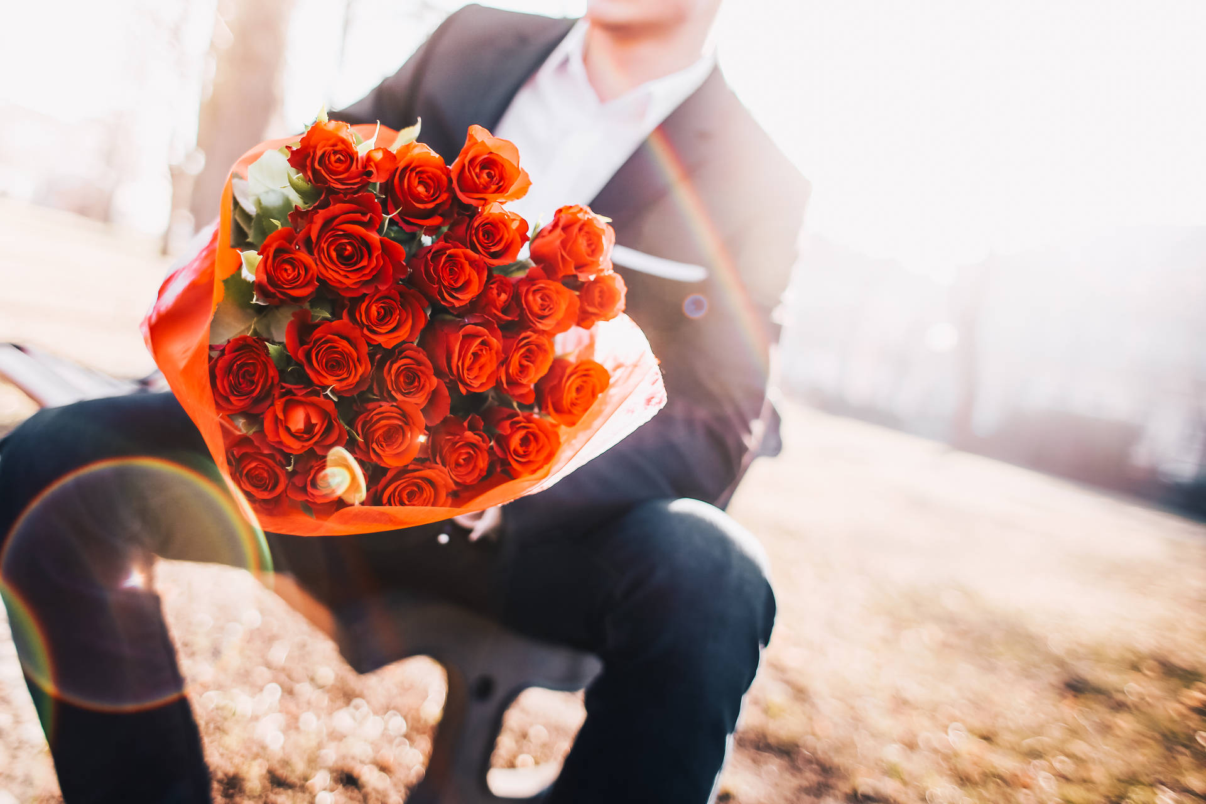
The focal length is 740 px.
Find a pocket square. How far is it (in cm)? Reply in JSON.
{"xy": [657, 266], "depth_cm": 78.9}
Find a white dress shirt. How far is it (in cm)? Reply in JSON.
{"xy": [583, 149], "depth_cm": 86.7}
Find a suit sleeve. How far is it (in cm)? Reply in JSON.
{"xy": [677, 428], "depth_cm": 72.4}
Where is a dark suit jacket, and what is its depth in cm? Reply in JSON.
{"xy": [657, 216], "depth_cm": 79.9}
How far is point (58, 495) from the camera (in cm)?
55.8
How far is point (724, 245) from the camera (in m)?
0.811
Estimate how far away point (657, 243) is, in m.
0.795
